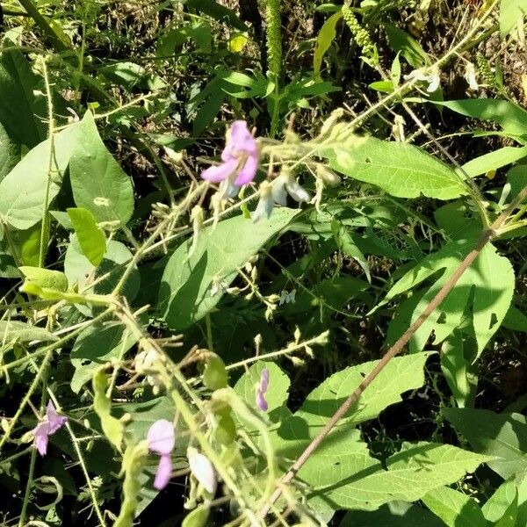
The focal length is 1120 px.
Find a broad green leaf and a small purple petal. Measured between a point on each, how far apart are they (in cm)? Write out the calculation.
Broad green leaf: at (377, 483), depth ≈ 33.5 cm
Small purple petal: at (239, 141), depth ≈ 24.5 cm
Difference in the image plane ≈ 10.0 cm
Depth difference = 33.5 - 24.5 = 9.0 cm
Straight-line distance = √(difference in the image plane² + depth difference²) = √(10.0² + 9.0²) = 13.5 cm
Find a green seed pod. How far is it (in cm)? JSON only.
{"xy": [214, 372], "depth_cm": 24.2}
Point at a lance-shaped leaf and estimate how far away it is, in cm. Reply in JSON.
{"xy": [340, 392], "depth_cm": 35.2}
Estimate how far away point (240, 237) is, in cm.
34.3
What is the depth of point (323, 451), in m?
0.343
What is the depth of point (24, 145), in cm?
40.1
